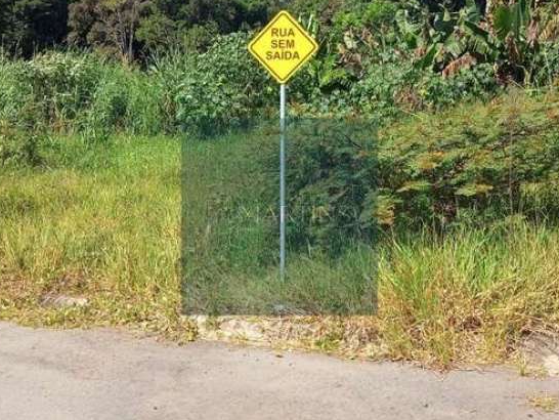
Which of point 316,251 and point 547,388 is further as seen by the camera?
point 316,251

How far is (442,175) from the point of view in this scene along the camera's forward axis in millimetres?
5382

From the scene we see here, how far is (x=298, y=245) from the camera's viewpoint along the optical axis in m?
5.31

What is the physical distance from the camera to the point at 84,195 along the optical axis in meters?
7.62

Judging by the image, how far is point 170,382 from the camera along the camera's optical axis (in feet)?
12.9

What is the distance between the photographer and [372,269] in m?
4.79

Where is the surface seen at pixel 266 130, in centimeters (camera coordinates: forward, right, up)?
(577, -11, 65)

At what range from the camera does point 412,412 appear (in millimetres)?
3523

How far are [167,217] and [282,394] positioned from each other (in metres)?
2.99

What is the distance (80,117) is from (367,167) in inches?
296

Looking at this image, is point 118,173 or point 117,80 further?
point 117,80

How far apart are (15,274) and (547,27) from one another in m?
10.3

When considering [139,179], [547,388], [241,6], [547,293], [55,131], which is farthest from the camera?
[241,6]

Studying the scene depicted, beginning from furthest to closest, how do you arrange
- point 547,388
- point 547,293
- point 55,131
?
point 55,131, point 547,293, point 547,388

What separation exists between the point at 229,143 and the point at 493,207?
7.94 feet

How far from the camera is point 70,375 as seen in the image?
4053 mm

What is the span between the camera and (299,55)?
16.6 feet

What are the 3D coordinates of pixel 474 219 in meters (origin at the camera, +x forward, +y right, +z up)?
(5.29, 1.47, -0.07)

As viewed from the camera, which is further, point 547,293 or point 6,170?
point 6,170

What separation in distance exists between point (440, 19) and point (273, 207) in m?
8.32

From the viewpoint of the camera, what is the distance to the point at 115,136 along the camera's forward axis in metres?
11.4

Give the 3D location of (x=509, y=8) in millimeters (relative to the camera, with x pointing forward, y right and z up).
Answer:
(11675, 3814, 3338)

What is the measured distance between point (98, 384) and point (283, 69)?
8.26 feet
